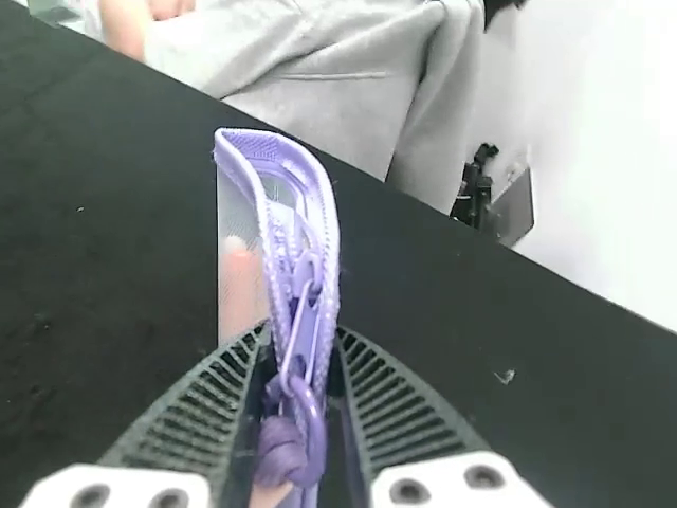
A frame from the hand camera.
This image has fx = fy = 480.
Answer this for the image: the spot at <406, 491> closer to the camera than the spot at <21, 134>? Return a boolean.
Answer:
true
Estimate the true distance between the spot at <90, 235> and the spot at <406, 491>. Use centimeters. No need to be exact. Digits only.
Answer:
35
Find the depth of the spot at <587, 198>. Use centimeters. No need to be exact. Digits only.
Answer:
86
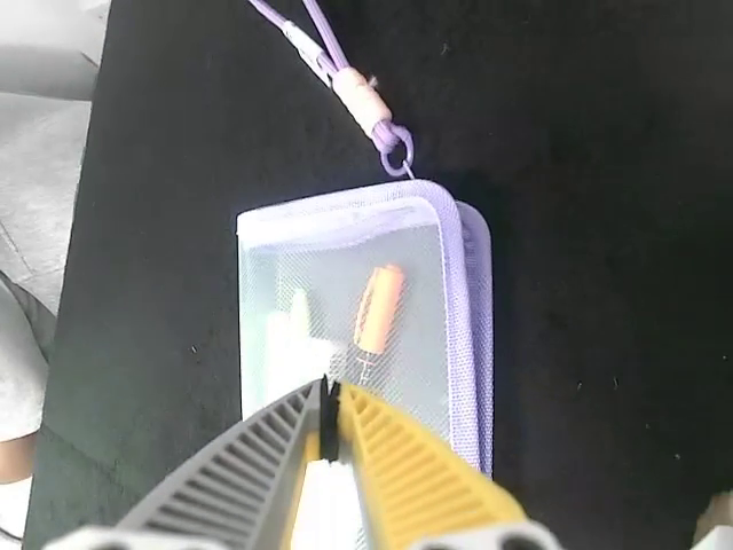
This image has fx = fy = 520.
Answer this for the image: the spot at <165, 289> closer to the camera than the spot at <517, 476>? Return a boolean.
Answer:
false
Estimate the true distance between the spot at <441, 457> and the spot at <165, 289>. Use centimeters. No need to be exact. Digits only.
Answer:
35
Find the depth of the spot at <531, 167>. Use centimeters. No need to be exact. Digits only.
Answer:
21
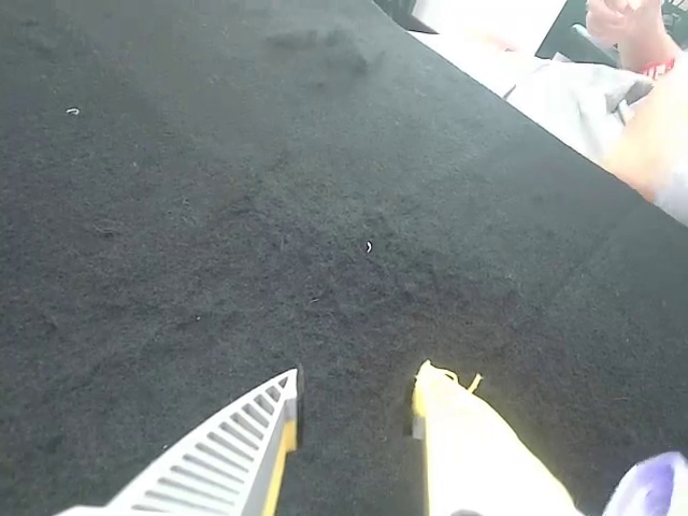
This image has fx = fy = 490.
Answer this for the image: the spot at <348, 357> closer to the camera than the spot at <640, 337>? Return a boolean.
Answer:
true
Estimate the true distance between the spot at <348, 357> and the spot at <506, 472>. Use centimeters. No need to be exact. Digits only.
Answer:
14
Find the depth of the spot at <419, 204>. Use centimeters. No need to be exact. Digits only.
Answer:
29
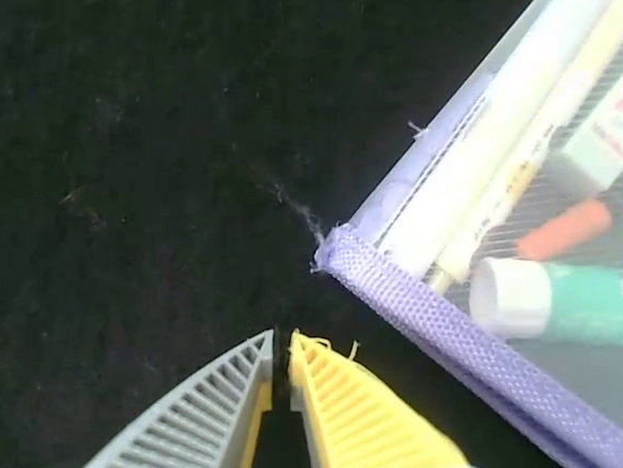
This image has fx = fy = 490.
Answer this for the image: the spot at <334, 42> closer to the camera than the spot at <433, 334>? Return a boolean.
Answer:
false
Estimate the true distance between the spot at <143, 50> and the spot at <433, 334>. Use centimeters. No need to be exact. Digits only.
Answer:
11
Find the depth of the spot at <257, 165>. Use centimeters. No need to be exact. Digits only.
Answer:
14
